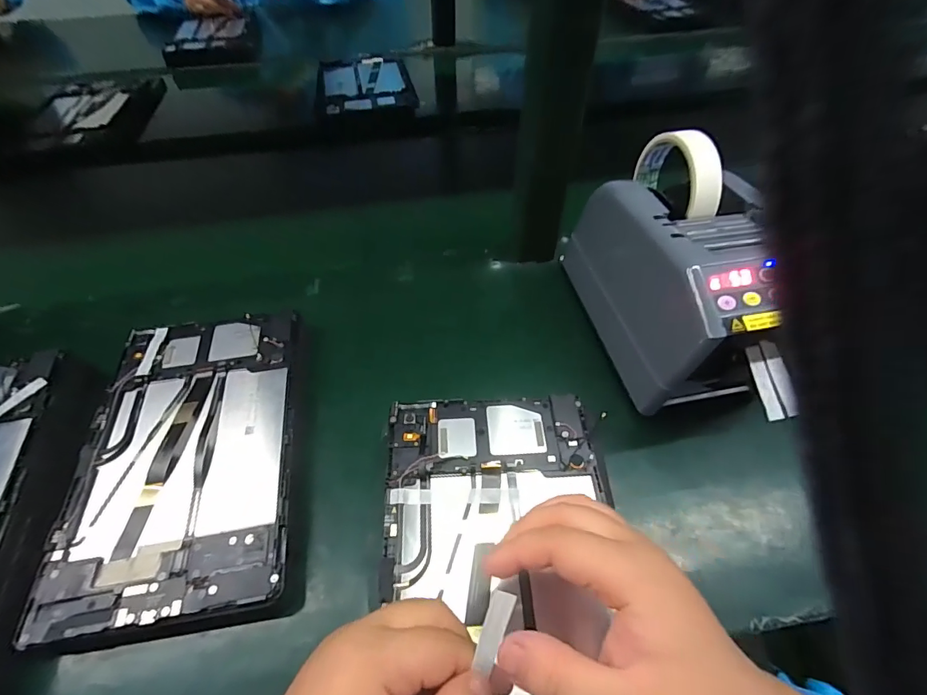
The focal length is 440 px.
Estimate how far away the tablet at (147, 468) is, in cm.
32.9
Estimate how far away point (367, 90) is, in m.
0.761
